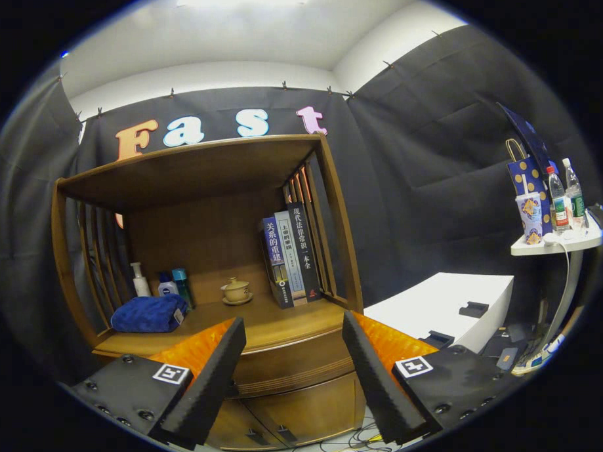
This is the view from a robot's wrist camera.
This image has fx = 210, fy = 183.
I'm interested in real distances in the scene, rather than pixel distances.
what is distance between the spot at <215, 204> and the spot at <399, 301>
about 0.749 metres
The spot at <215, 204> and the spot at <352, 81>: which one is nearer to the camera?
the spot at <215, 204>
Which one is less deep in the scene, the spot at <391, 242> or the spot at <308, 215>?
the spot at <308, 215>
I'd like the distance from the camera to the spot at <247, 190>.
about 0.680 metres
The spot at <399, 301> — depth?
about 0.667 metres
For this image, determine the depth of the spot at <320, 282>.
about 0.518 metres
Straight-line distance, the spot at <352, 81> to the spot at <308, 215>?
about 1.991 metres
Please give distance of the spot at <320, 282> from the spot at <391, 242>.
about 1.077 metres
